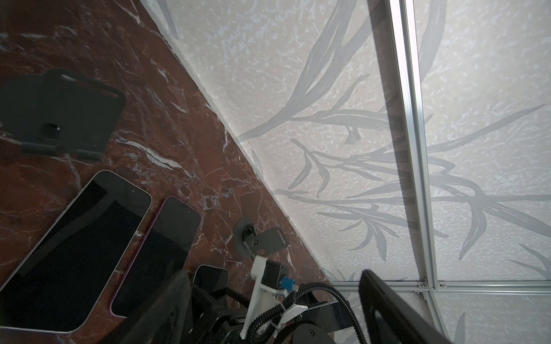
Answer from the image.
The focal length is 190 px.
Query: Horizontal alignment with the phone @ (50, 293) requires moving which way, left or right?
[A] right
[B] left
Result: [B] left
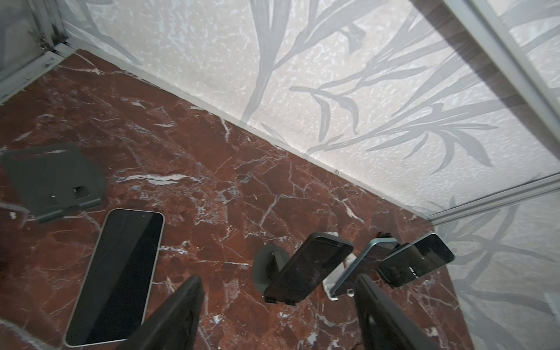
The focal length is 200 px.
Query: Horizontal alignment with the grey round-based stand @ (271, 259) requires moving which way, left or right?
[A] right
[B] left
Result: [B] left
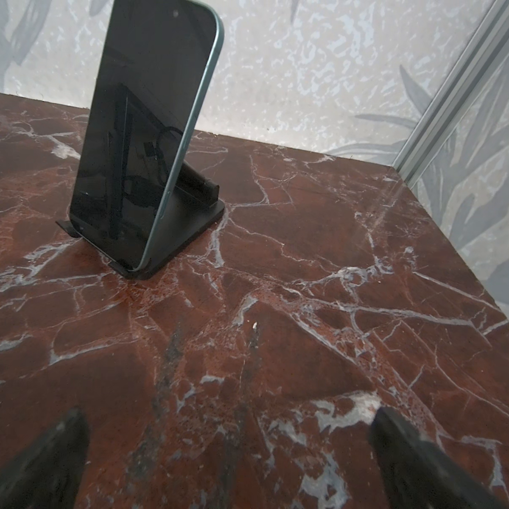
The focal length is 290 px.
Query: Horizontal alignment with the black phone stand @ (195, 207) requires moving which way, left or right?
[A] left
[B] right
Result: [A] left
